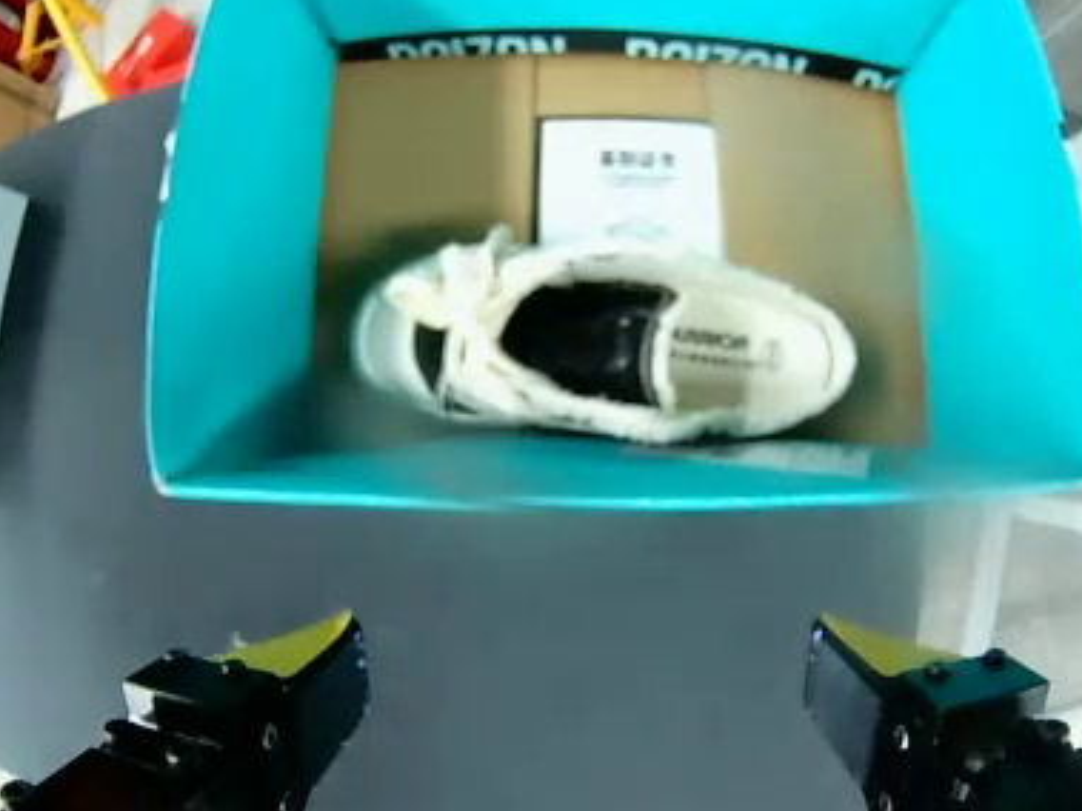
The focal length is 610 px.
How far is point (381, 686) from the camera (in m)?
0.348
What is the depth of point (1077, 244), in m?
0.200
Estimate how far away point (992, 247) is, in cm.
26.7
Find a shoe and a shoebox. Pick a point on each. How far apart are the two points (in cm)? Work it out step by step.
Shoe: pixel (600, 338), depth ≈ 27.2 cm
Shoebox: pixel (392, 61), depth ≈ 33.6 cm
Difference in the image plane ≈ 24.3 cm
Depth difference = 33.6 − 27.2 = 6.4 cm
Total distance = √(difference in the image plane² + depth difference²) = √(24.3² + 6.4²) = 25.1 cm
